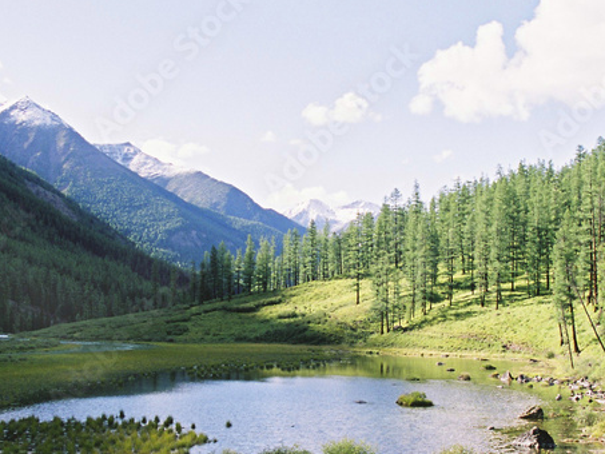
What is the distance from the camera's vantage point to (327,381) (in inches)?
2401

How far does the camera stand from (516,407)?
1794 inches

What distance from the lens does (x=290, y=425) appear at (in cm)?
3762

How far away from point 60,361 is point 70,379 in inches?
727

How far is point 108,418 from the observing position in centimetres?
3603

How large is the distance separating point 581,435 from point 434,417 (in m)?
10.4

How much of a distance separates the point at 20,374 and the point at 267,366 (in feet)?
114

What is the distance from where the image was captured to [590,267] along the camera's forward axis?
277 ft

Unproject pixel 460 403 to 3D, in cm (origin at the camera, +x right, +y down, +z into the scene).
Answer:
(1453, 1708, 4723)

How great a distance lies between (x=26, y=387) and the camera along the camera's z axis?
46913 mm

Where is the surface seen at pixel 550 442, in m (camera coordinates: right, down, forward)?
(15.74, 14.16, 32.53)

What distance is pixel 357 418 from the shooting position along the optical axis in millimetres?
40259

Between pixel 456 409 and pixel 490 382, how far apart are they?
17.9m

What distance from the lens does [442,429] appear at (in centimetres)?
3737

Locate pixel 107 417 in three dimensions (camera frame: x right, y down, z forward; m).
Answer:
(-15.68, 15.28, 36.60)

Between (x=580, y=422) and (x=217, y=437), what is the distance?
2843 centimetres

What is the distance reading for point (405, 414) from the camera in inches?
1657
